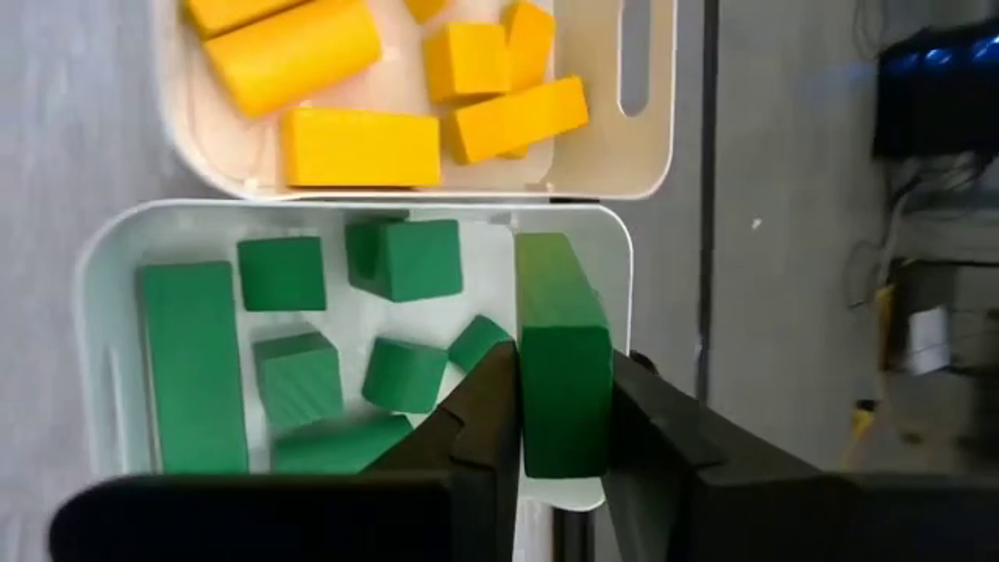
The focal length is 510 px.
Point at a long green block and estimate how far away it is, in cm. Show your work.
Location: (562, 375)
Edge pixels: (520, 357), (612, 354)
Size in the image = √((612 - 520)² + (357 - 354)²) = 92 px
True size ≈ 1.5 cm
Depth = focal length · true size / size in the image = 510 · 1.5 / 92 = 8.3 cm
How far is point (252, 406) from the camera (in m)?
0.221
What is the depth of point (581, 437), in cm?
8.3
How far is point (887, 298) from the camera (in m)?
2.241
